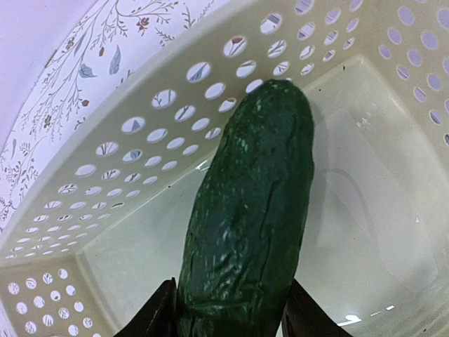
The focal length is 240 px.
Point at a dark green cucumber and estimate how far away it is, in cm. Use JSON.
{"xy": [243, 239], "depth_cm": 6.7}
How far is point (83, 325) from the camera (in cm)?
13.5
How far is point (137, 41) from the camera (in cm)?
17.5
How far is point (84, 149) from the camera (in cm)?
7.8
